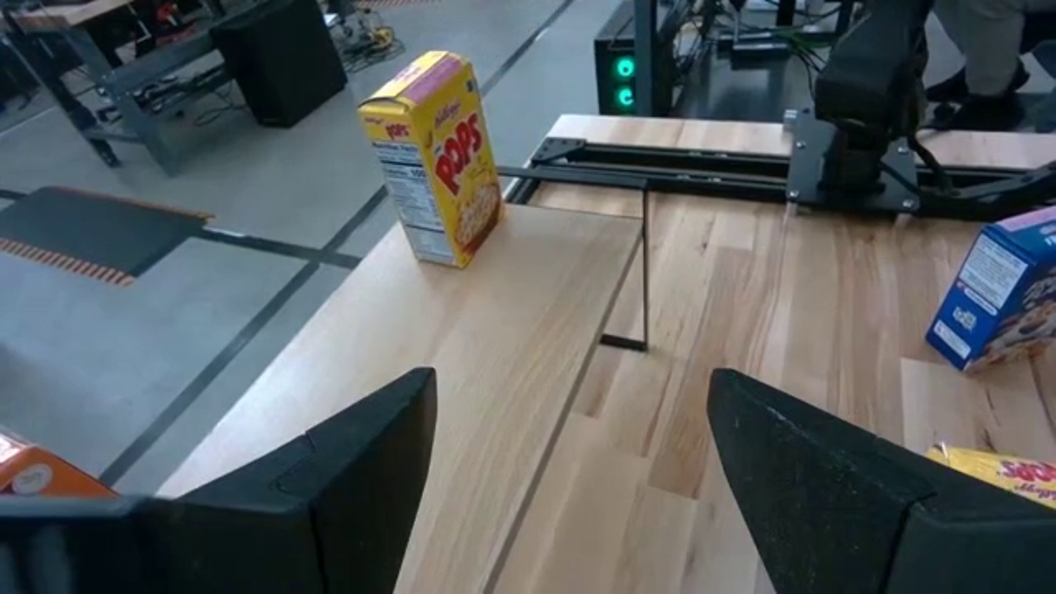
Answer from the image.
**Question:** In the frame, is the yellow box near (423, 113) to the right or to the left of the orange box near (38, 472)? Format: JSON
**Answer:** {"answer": "right"}

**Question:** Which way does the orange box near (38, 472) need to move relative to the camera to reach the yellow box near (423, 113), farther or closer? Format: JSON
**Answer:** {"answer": "farther"}

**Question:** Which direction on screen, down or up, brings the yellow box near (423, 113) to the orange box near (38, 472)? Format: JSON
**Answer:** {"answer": "down"}

